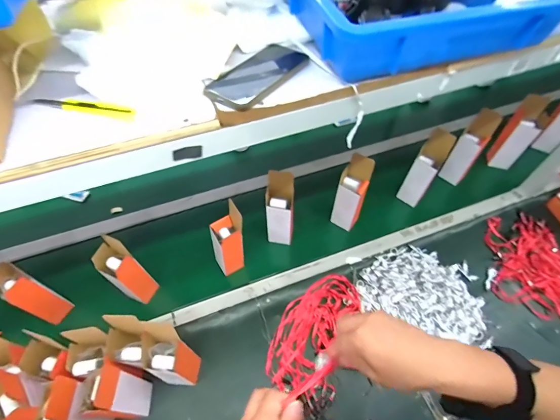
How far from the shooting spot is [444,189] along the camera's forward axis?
1.140 metres

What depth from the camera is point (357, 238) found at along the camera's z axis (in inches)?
41.70

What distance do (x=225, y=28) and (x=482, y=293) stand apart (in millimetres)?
843

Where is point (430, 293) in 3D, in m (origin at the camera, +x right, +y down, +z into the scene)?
(0.368, 0.205, 0.777)

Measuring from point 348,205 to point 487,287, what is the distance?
412mm

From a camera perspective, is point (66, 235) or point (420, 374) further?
point (66, 235)

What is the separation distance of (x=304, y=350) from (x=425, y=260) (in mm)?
399

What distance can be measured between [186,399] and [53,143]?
0.600 meters

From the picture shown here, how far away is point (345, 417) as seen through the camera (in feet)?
2.209

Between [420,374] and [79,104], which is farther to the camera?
[79,104]

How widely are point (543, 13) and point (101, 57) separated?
23.95 inches

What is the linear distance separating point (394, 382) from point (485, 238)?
2.434 feet

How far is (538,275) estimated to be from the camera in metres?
0.808

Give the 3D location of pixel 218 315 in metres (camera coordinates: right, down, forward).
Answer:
(-0.157, 0.269, 0.810)

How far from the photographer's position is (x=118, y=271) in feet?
2.246

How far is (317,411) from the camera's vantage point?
2.232ft

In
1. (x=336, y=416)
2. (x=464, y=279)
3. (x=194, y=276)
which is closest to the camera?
(x=336, y=416)

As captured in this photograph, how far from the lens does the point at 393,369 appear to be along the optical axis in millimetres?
360

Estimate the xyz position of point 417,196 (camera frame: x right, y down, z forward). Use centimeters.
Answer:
(42.3, -4.3, 97.4)

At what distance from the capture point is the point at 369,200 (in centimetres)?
103.5

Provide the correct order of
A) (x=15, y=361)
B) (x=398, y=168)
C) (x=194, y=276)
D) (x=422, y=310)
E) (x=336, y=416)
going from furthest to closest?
(x=194, y=276) → (x=398, y=168) → (x=422, y=310) → (x=336, y=416) → (x=15, y=361)

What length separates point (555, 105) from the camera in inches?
43.08

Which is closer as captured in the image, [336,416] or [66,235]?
[336,416]
